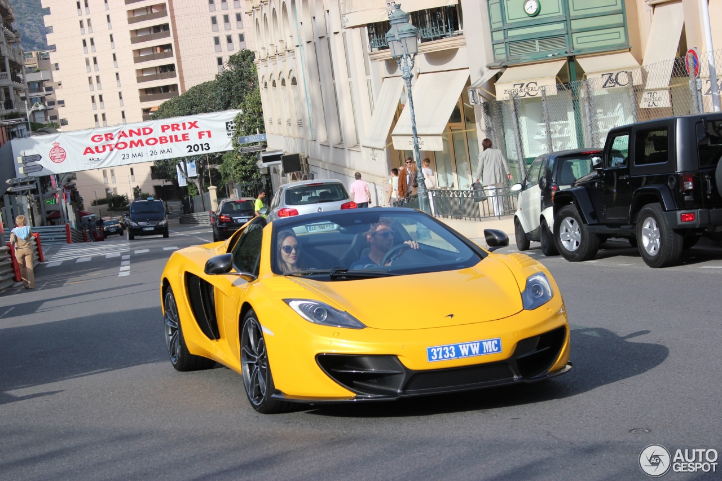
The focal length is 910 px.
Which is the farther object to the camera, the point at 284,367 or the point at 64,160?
the point at 64,160

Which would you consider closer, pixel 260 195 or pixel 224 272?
pixel 224 272

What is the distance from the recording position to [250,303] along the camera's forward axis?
5.83 m

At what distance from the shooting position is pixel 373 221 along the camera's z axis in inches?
264

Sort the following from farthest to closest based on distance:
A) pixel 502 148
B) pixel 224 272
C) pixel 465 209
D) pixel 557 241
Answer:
pixel 502 148 > pixel 465 209 > pixel 557 241 > pixel 224 272

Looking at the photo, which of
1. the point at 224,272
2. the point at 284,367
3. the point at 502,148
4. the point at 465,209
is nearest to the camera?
the point at 284,367

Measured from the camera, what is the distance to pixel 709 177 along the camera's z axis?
11266 mm

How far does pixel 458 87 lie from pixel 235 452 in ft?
78.0

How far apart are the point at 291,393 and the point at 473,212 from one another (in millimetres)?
15511

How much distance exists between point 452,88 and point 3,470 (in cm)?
2398

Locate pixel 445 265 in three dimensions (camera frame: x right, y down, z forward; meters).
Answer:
(0.57, 0.17, 6.16)

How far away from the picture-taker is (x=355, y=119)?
40.8 metres

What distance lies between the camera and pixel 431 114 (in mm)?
27875

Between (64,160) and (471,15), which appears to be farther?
(64,160)

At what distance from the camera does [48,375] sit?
8.45m

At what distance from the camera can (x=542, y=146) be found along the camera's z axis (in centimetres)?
2511

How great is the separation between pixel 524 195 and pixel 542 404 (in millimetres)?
11889

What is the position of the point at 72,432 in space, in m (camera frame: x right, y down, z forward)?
(-1.88, 1.25, 5.91)

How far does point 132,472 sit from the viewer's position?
188 inches

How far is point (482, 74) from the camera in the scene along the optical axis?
2644cm

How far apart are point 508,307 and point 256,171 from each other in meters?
68.8

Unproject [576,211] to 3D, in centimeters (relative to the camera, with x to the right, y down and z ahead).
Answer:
(332, -44, 1399)

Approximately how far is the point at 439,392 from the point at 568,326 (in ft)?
3.16
